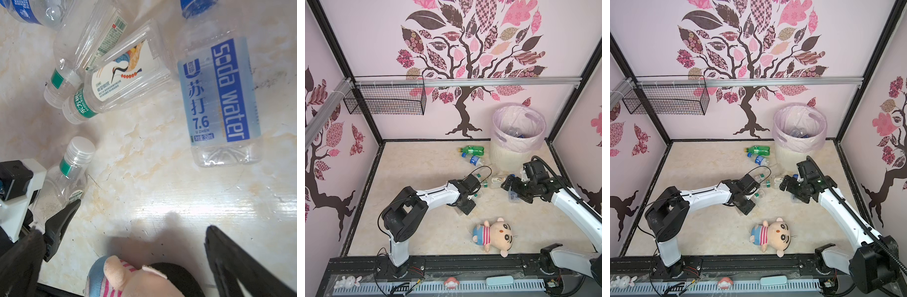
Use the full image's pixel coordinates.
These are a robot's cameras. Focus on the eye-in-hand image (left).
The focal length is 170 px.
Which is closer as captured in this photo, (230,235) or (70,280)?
(230,235)

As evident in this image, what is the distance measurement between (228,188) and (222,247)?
0.453 ft

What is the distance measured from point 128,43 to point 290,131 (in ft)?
0.589

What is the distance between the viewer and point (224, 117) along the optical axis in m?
0.148

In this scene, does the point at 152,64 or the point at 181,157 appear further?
the point at 181,157

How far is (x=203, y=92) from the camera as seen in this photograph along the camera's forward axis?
150mm

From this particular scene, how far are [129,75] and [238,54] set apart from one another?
9.3 centimetres

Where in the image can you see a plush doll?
(125, 278)

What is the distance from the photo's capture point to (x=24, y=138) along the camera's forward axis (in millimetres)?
332

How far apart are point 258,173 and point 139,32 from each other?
0.186 meters

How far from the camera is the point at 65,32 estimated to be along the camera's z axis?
0.189 m

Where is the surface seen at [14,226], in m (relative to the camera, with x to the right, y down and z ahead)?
(-0.163, 0.089, 0.184)

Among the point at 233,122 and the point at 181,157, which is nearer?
the point at 233,122

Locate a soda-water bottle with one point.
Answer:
(217, 98)

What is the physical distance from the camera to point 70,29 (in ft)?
0.611

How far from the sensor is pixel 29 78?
0.968 feet

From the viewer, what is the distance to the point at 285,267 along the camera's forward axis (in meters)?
0.210

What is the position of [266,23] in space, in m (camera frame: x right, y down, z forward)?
(0.112, -0.114, 0.175)

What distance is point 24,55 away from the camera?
290mm
